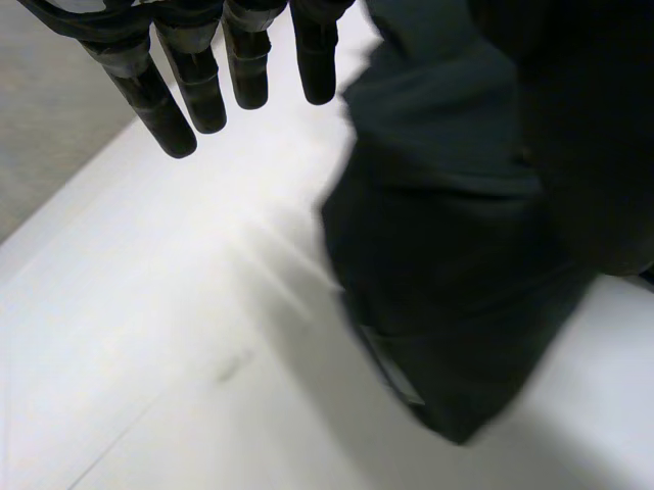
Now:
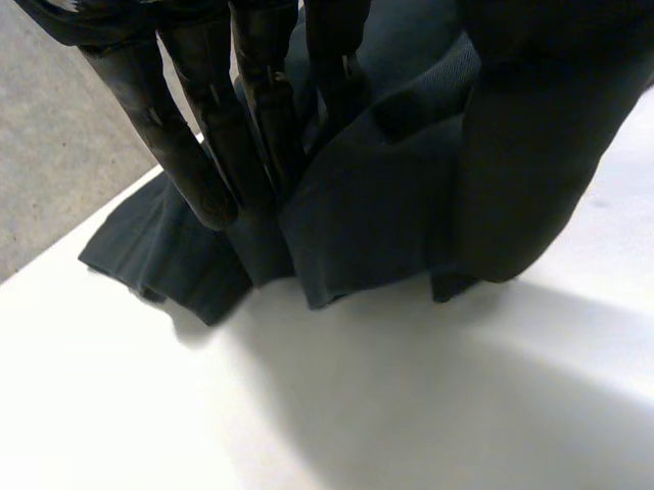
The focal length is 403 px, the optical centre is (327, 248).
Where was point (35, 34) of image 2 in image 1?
out of view
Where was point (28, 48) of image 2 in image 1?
out of view
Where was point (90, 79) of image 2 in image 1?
out of view
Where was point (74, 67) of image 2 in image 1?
out of view
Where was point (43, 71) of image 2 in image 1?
out of view
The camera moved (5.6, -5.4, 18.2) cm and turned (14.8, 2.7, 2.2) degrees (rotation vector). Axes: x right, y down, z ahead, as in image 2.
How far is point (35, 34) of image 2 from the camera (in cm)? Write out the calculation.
In image 1: out of view, so can't triangulate
Depth by eye ≈ 47.7 cm
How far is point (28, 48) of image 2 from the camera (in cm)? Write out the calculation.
In image 1: out of view, so can't triangulate
Depth by eye ≈ 47.6 cm
